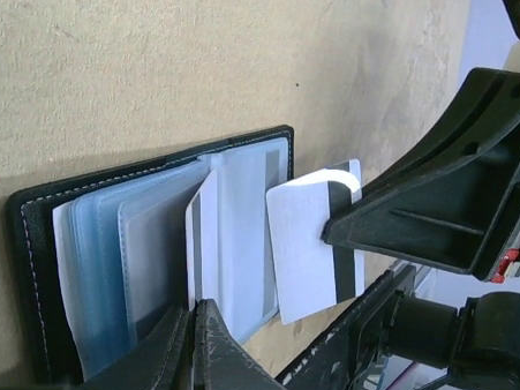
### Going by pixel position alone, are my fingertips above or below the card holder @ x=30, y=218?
below

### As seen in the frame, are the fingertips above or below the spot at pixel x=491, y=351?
above

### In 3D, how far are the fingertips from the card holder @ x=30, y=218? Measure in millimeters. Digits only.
60

